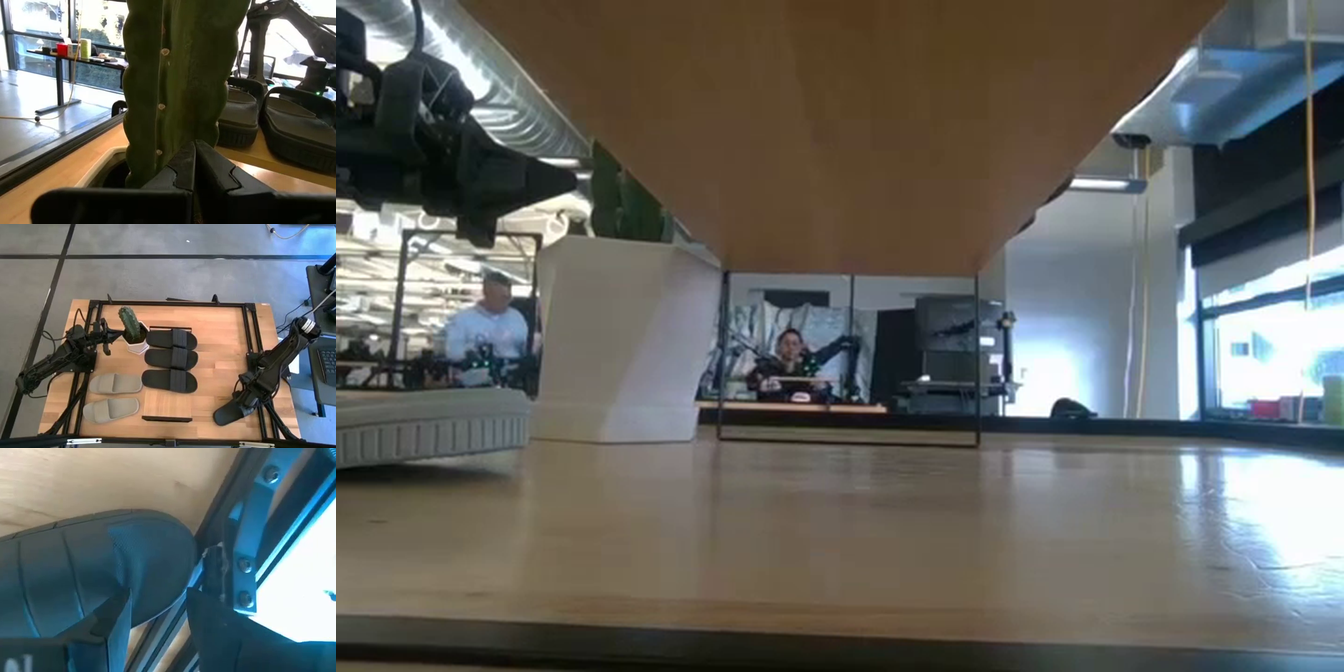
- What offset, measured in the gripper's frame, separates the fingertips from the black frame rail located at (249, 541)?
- That's 5.8 cm to the right, 2.1 cm up and 2.8 cm forward.
